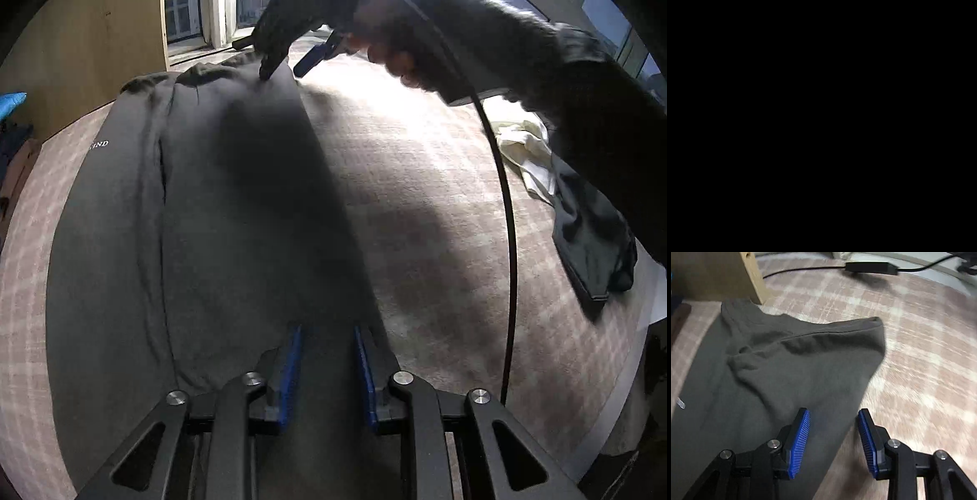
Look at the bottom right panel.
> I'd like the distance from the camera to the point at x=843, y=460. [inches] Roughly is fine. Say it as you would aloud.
four inches
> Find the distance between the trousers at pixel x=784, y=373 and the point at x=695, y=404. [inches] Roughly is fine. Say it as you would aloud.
five inches
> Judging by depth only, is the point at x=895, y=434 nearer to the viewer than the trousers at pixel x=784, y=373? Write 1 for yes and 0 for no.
1
